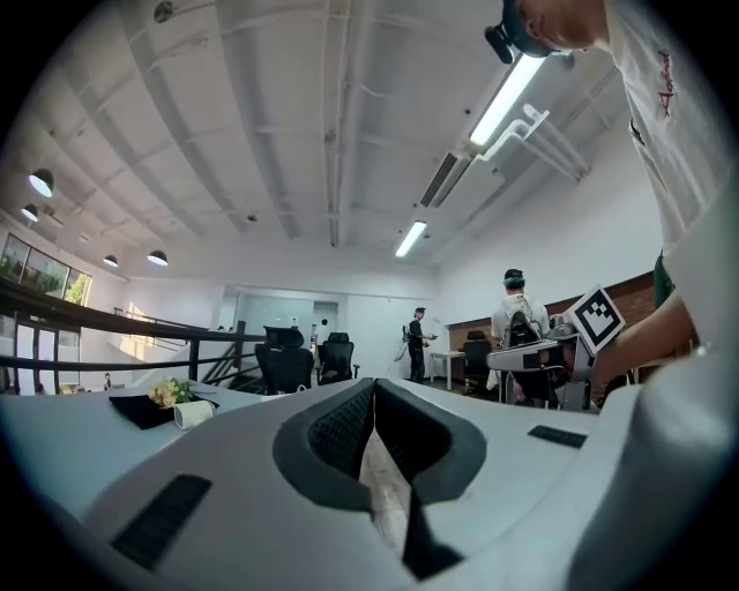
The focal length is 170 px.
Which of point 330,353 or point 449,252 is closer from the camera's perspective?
point 330,353

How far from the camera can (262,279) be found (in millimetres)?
3941

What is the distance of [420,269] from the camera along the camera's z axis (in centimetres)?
481.9

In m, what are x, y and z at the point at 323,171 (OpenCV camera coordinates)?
(-0.728, -1.822, 2.242)

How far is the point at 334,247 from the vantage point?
14.663 feet

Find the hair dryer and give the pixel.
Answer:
(193, 414)

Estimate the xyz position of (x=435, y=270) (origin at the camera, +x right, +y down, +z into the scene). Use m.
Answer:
(1.853, -0.661, 4.916)

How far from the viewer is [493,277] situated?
2886 millimetres

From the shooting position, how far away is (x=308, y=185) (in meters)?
2.789

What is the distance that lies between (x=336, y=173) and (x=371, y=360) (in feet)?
12.603

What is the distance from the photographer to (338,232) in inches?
153.57

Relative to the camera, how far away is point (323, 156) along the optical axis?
6.515 feet

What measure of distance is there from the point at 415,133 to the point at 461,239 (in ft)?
8.358

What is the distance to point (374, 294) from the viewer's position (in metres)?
4.389

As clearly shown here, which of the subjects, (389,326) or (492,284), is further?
(389,326)

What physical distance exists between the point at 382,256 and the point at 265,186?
319.6cm

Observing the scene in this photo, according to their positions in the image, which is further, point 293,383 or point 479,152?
point 479,152

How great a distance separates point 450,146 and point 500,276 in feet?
7.482
